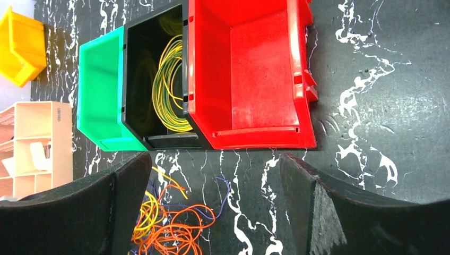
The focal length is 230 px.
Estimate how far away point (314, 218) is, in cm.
9.2
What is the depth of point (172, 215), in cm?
36.0
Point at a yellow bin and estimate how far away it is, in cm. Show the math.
Location: (22, 44)
Opposite edges: (23, 15), (23, 86)
Size in pixels = 86 − 15 = 71 px
Physical size ≈ 19.3 cm
Depth = focal length × physical size ÷ size in pixels = 230 × 19.3 ÷ 71 = 62.5 cm
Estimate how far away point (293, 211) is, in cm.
11.8
